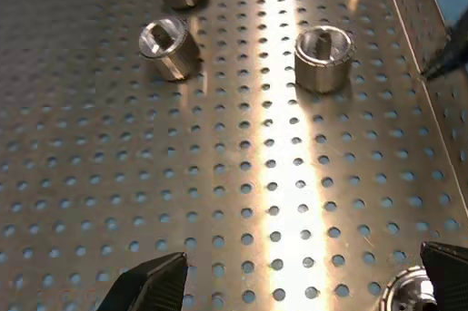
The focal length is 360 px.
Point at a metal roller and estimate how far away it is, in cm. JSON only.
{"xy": [325, 47], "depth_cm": 22.4}
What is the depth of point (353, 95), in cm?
22.2
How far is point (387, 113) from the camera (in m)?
0.215
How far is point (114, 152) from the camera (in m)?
0.219
